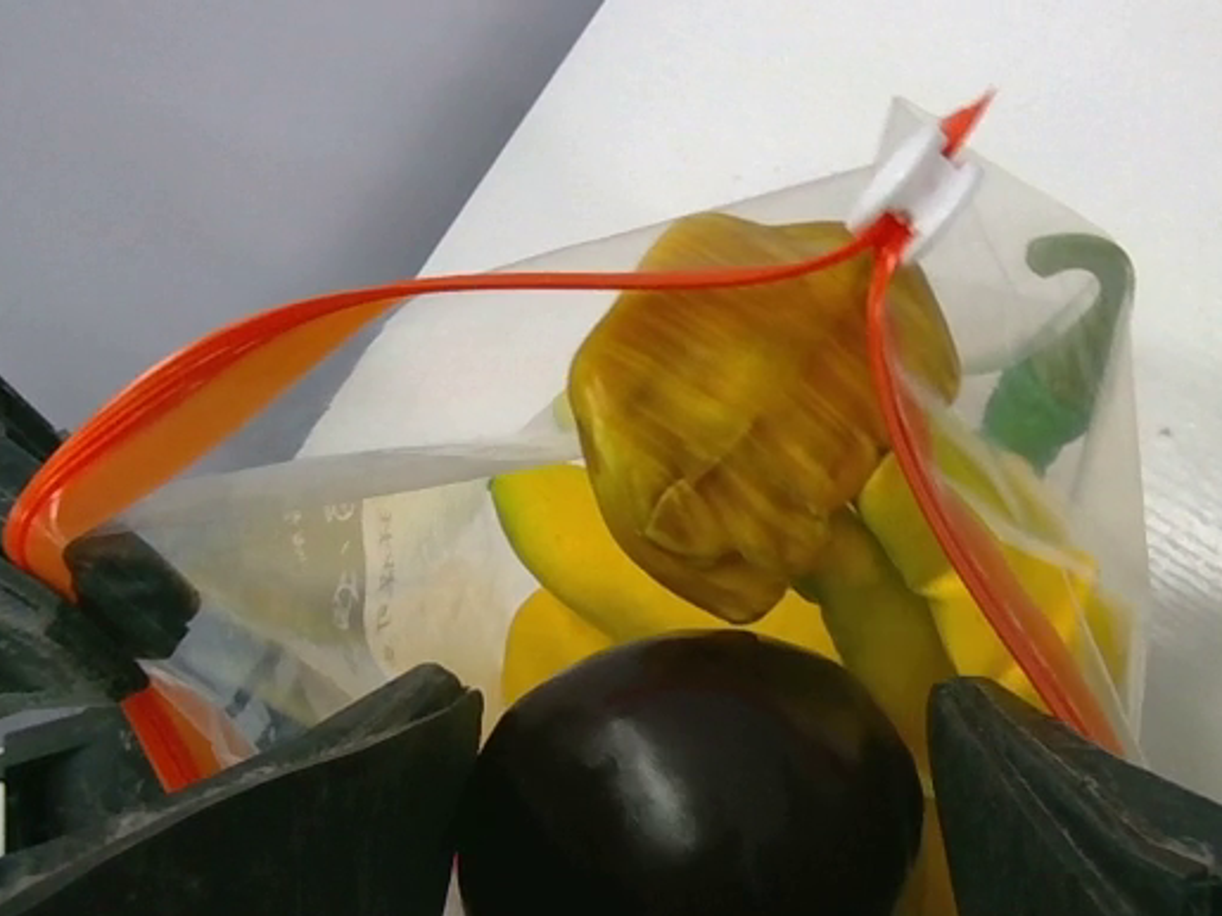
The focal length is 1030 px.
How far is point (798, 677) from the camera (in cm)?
13.8
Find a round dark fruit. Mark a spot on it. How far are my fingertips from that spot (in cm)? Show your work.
Where the fingertips would meet: at (698, 691), depth ≈ 14.9 cm
Round dark fruit: at (691, 857), depth ≈ 12.1 cm
Forward = object depth - fingertip depth = 12.1 - 14.9 = -2.8 cm
Right of the fingertips ≈ 0.0 cm
Down from the fingertips ≈ 1.6 cm
Distance = sqrt(forward^2 + right^2 + down^2) = sqrt((-2.8)^2 + 0.0^2 + 1.6^2) = 3.2 cm
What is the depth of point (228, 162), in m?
0.540
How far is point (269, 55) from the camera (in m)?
0.522
